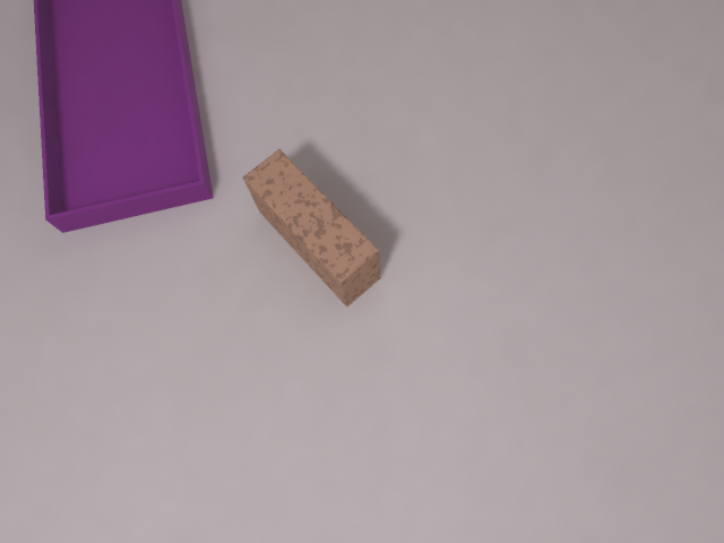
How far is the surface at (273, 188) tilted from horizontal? about 0 degrees
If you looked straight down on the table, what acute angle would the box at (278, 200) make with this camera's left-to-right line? about 49 degrees
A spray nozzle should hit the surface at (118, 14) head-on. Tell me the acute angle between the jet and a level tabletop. about 90 degrees
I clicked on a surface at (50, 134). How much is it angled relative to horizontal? about 89 degrees
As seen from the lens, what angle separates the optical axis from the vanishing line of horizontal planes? about 70 degrees
